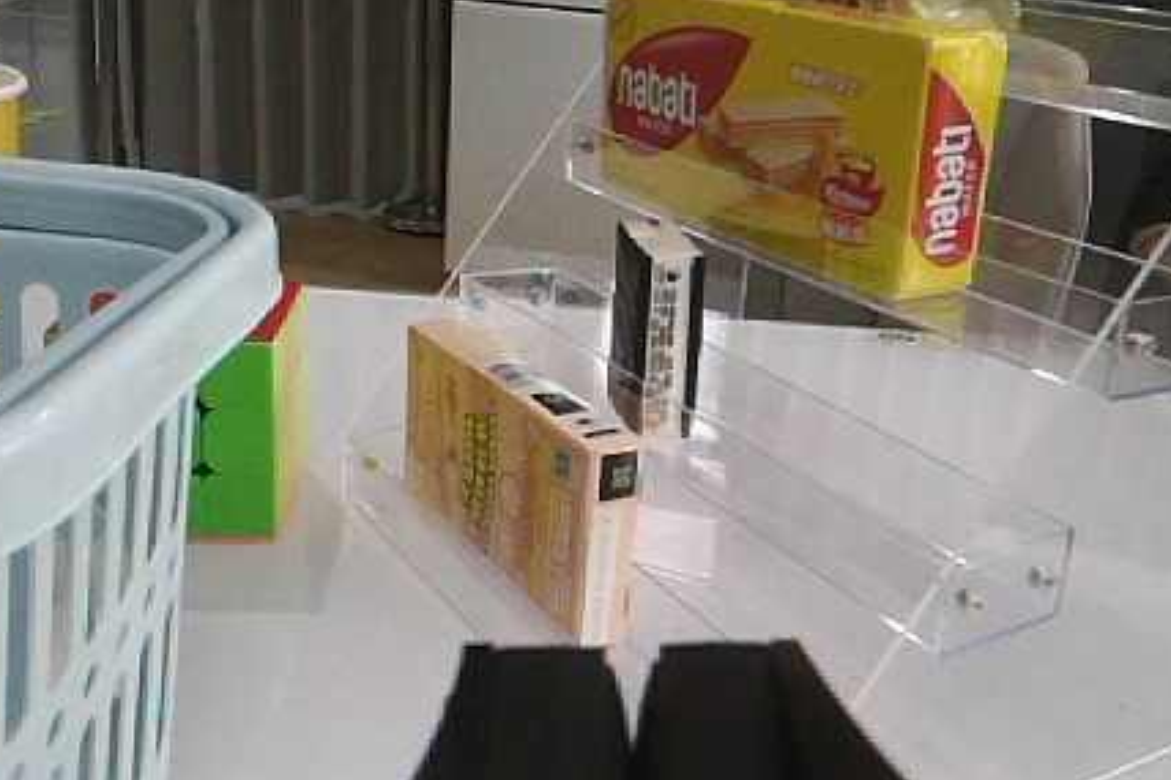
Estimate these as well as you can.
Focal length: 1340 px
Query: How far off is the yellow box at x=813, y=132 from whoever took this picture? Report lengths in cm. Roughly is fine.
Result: It's about 49 centimeters away.
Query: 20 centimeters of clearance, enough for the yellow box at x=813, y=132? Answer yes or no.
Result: Yes
